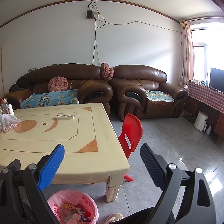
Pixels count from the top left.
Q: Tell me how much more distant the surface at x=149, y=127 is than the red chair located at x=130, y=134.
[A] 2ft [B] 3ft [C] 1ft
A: [B] 3ft
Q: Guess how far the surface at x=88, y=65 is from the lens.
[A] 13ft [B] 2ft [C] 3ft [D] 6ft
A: [D] 6ft
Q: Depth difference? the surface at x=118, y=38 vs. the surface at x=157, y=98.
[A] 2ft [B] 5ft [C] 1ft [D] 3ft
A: [C] 1ft
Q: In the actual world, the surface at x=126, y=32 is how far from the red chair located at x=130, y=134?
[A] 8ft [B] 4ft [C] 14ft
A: [A] 8ft
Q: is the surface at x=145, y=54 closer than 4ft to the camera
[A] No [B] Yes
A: [A] No
